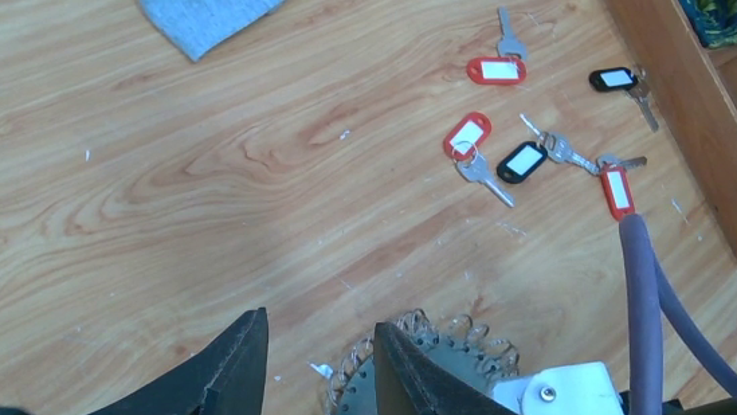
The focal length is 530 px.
Is the part of the compartmented wooden tray seen at x=694, y=82 lost if only the right half of the frame is kept?
No
If I crop the image to keep only what lies right of the gripper, will the red-tagged key seen at x=474, y=129 still be in the crop?
Yes
